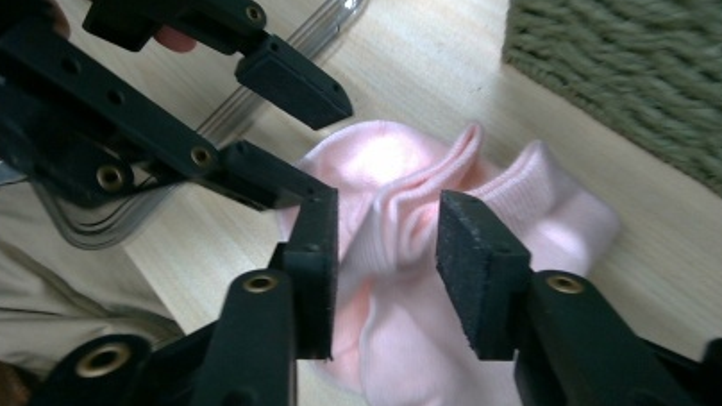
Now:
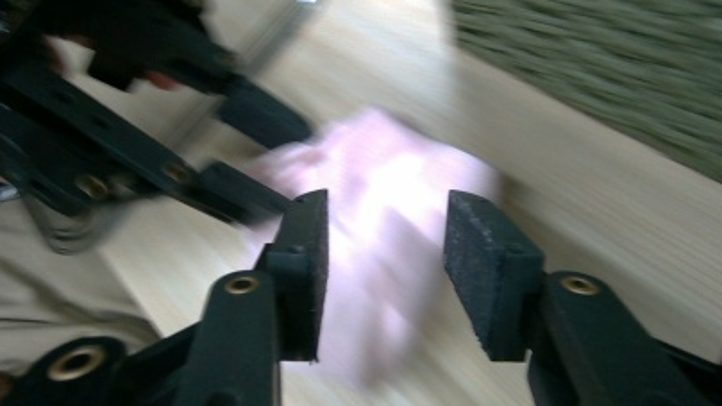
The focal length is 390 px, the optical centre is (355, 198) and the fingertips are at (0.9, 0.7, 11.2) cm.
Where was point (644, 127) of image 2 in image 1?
[700, 165]
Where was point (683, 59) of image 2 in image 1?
out of view
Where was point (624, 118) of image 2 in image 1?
[680, 155]
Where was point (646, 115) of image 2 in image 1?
[705, 155]
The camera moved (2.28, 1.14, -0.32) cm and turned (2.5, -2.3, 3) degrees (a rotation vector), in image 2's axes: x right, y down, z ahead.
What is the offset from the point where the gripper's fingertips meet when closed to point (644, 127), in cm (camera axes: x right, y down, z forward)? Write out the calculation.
In image 1: (700, 165)
Lens distortion: small
With the camera's turn undone = (700, 165) rotated by (-2.5, 2.3, -3) degrees = (726, 162)
Shift in x = 726 - 644 = 82 px
Pixels from centre = 726 - 355 = 371 px
Depth = (focal length * move right - pixels from centre * move ahead) / shift = (390 * 2.28 - 371 * (-0.32)) / 82 = (889.2 - (-118.72)) / 82 = 1007.92 / 82 = 12.3 cm
Right of the camera = (x - centre x) * depth / focal length = (644 - 355) * 12.3 / 390 = 9.1 cm
Down from the camera = (y - centre y) * depth / focal length = (127 - 198) * 12.3 / 390 = -2.2 cm
Offset = (right, down, depth) - fingertips = (9.1, -2.2, 12.3) - (0.9, 0.7, 11.2) = (8.2, -2.9, 1.1) cm
Between the fingers? no
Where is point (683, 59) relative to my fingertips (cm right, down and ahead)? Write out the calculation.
In image 1: out of view, so can't triangulate
Depth ≈ 9.3 cm
Right of the camera = (x - centre x) * depth / focal length = (683 - 355) * 9.3 / 390 = 7.8 cm
Down from the camera = (y - centre y) * depth / focal length = (59 - 198) * 9.3 / 390 = -3.3 cm
Offset = (right, down, depth) - fingertips = (7.8, -3.3, 9.3) - (0.9, 0.7, 11.2) = (6.9, -4.0, -1.9) cm
Between the fingers? no
